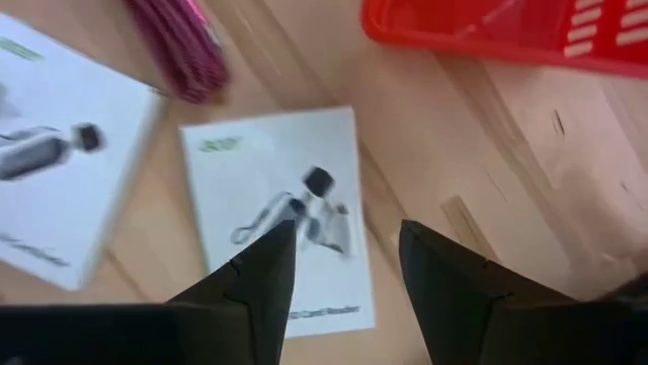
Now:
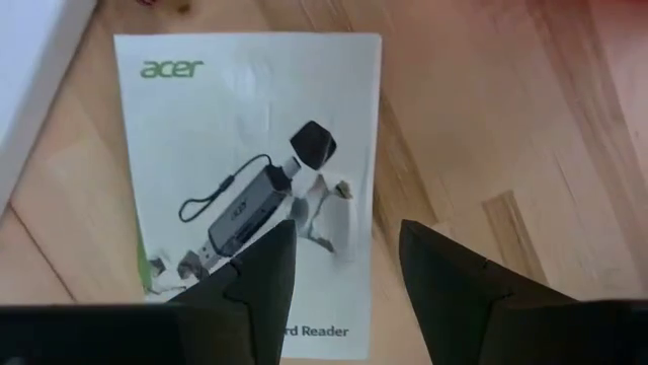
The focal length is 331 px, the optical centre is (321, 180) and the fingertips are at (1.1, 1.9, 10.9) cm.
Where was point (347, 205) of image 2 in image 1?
[346, 219]
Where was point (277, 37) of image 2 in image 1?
[286, 116]
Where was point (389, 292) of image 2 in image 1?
[385, 279]
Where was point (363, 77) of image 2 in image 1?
[345, 134]
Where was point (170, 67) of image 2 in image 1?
[221, 143]
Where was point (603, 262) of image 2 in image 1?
[536, 241]
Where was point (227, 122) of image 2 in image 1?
[260, 174]
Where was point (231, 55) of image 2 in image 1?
[258, 131]
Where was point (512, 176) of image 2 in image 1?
[456, 183]
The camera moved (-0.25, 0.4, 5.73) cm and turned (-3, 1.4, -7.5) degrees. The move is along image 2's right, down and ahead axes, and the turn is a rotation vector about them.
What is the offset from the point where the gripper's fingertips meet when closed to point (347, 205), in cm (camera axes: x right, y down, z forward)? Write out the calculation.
In image 1: (346, 219)
Lens distortion: small
Corrected for the turn = (346, 219) rotated by (3, -1.4, 7.5) degrees = (334, 204)
Parallax in x = 334 - 347 = -13 px
Pixels from centre = 334 - 321 = 13 px
Depth = (focal length · move right - pixels from centre · move ahead) / parallax = (331 · (-0.25) - 13 · 5.73) / (-13) = (-82.75 - 74.49) / (-13) = -157.24 / (-13) = 12.1 cm
Right of the camera = (x - centre x) · depth / focal length = (347 - 321) · 12.1 / 331 = 1.0 cm
Down from the camera = (y - centre y) · depth / focal length = (205 - 180) · 12.1 / 331 = 0.9 cm
Offset = (right, down, depth) - fingertips = (1.0, 0.9, 12.1) - (1.1, 1.9, 10.9) = (-0.1, -1.0, 1.2) cm
If I closed now, would that point be between the fingertips? maybe
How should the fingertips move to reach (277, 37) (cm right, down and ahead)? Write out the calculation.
In image 1: (286, 116)
Lens distortion: small
Corrected for the turn = (286, 116) rotated by (3, -1.4, 7.5) degrees = (287, 93)
Parallax in y = 93 - 37 = 56 px
Pixels from centre = 93 - 180 = -87 px
Depth = (focal length · move down - pixels from centre · move ahead) / parallax = (331 · 0.4 - (-87) · 5.73) / 56 = (132.4 - (-498.51)) / 56 = 630.91 / 56 = 11.3 cm
Right of the camera = (x - centre x) · depth / focal length = (277 - 321) · 11.3 / 331 = -1.5 cm
Down from the camera = (y - centre y) · depth / focal length = (37 - 180) · 11.3 / 331 = -4.9 cm
Offset = (right, down, depth) - fingertips = (-1.5, -4.9, 11.3) - (1.1, 1.9, 10.9) = (-2.6, -6.8, 0.4) cm
If I closed now, would that point be between the fingertips? no
